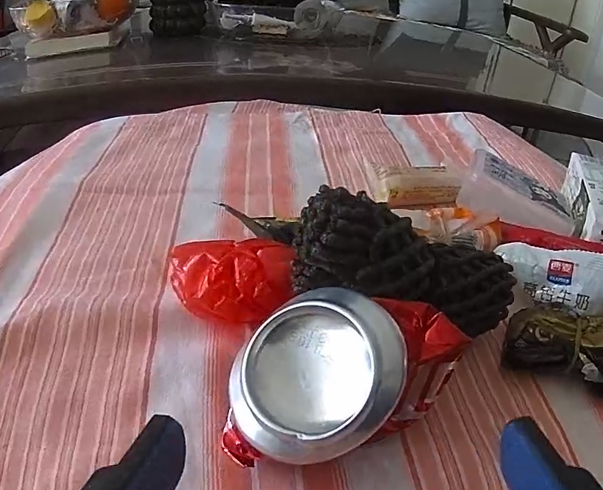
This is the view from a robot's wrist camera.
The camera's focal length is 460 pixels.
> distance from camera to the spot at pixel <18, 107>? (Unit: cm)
44.6 centimetres
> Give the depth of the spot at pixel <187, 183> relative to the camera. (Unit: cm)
33.1 centimetres
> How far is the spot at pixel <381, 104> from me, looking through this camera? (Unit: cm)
52.9 centimetres
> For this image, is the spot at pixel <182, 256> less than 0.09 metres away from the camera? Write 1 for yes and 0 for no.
0
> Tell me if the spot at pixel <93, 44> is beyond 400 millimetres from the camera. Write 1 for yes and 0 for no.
1
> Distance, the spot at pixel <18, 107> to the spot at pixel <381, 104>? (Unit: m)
0.437 metres
